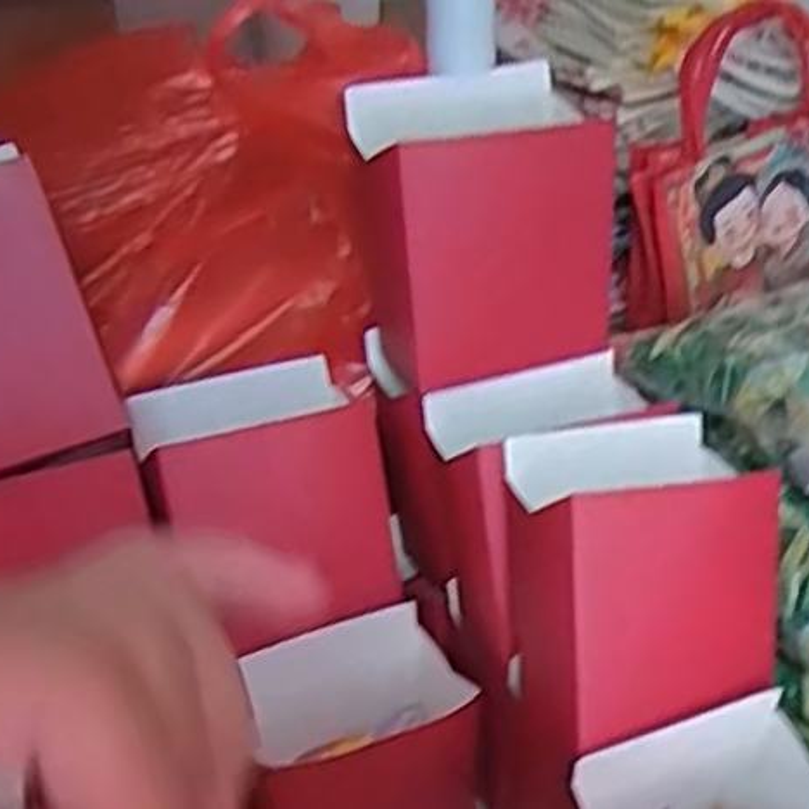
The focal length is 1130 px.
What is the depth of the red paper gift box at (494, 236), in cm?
78.8
